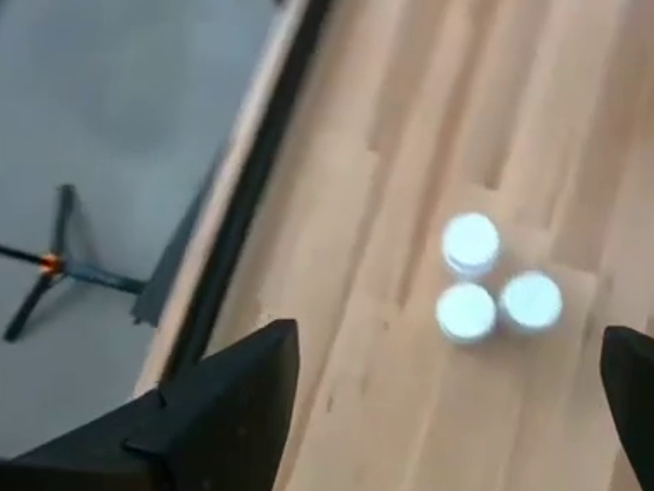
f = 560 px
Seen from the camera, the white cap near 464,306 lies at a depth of 36 centimeters.
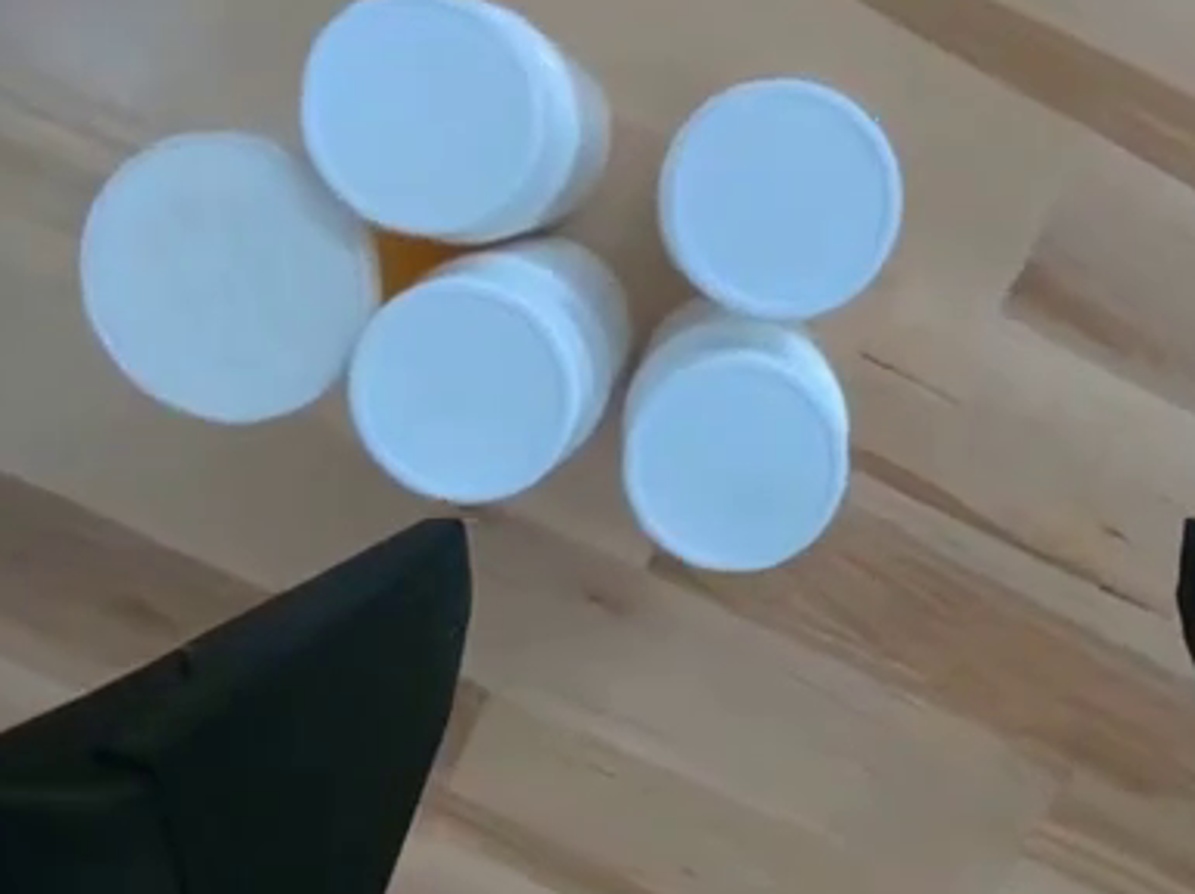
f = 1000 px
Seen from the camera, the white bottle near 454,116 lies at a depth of 15 centimeters.
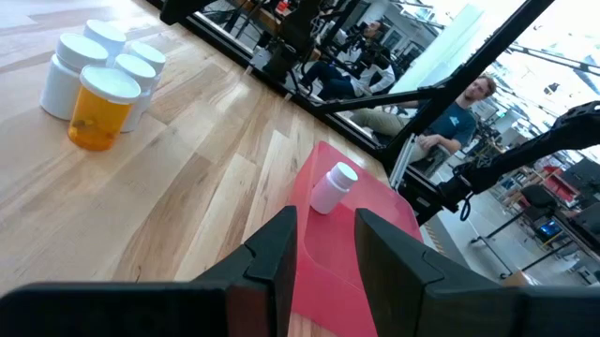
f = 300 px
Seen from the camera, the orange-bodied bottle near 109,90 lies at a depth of 25 centimeters.
